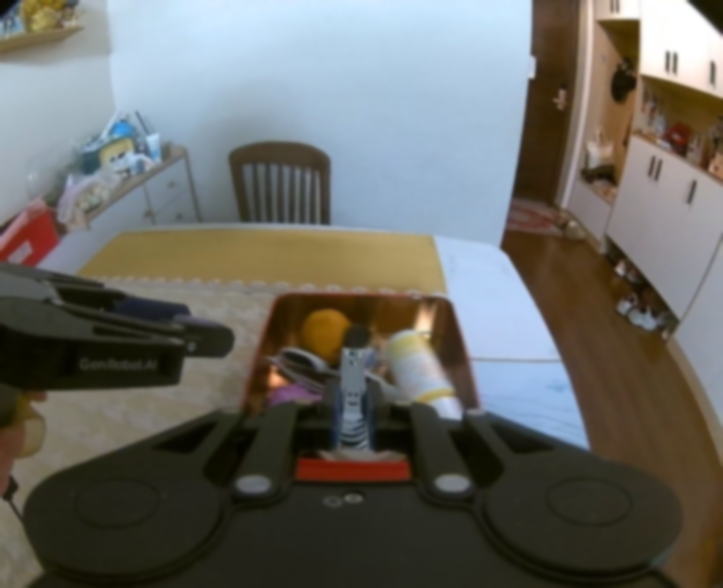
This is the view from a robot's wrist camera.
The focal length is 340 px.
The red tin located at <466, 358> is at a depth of 27 cm.
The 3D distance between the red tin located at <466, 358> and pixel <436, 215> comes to 108 cm.
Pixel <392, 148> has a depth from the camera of 109 cm.
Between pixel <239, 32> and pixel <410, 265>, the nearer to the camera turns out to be pixel <410, 265>.
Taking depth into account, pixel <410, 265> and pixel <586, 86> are 275 cm apart.
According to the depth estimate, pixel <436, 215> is 124 cm from the camera.
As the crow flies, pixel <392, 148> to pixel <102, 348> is 117 cm.
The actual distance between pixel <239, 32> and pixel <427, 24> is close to 64 cm.
